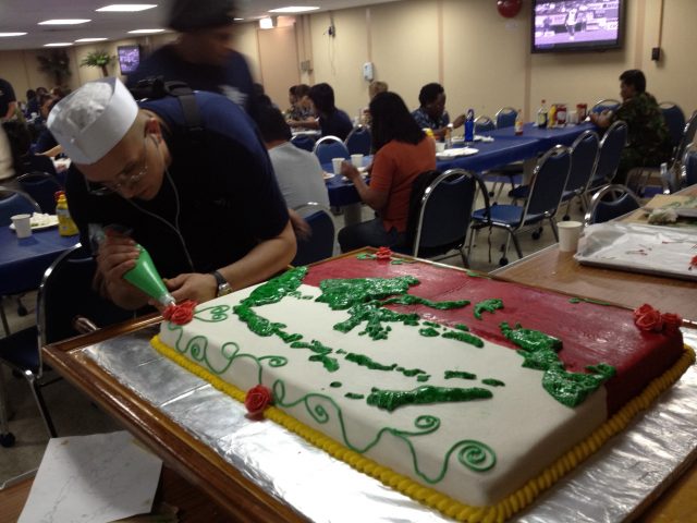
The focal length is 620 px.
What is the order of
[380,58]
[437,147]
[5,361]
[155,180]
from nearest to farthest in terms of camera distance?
1. [155,180]
2. [5,361]
3. [437,147]
4. [380,58]

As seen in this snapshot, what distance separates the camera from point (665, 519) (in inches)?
29.7

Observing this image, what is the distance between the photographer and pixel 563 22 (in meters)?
6.77

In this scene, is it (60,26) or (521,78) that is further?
(60,26)

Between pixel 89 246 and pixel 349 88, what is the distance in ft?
28.1

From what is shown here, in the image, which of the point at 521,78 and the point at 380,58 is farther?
the point at 380,58

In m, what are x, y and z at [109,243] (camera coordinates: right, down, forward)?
(-0.50, -0.04, 1.29)

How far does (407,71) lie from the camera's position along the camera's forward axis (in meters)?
8.74

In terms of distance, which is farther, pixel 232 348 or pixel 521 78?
pixel 521 78

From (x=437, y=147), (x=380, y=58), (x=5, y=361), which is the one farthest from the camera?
(x=380, y=58)

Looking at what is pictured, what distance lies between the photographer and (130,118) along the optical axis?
1248 mm

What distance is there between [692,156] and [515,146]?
1.40 metres

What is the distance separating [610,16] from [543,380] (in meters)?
6.64

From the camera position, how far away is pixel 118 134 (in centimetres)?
122

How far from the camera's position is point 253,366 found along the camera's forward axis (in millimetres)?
1034

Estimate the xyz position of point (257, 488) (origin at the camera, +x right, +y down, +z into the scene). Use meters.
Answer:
(-0.12, 0.30, 0.81)

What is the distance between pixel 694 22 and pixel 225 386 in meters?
6.65

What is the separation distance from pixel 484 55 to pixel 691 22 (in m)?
2.38

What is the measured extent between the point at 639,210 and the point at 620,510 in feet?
5.70

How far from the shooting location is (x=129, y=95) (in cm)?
130

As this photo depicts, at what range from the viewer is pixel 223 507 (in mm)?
802

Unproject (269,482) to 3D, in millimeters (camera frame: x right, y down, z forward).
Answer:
(-104, 291, 822)

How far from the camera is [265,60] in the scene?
10609 mm
